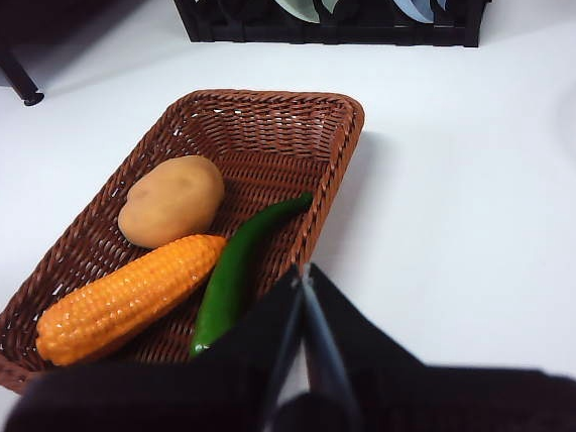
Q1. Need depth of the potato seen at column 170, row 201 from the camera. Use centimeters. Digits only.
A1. 34.9

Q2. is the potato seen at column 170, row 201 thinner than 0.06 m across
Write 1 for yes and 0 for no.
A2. 0

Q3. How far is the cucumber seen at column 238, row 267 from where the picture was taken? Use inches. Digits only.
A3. 12.5

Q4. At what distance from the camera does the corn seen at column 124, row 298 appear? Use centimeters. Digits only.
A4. 30.7

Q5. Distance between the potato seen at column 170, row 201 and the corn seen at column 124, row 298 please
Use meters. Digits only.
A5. 0.079

